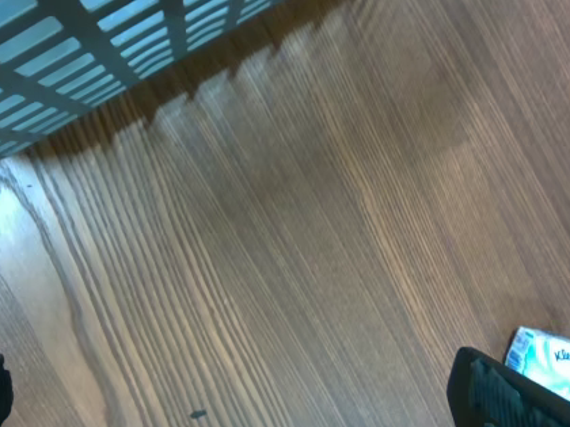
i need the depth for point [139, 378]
~33.4 centimeters.
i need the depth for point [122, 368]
~33.2 centimeters.
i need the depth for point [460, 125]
~36.4 centimeters.
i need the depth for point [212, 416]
~34.3 centimeters.
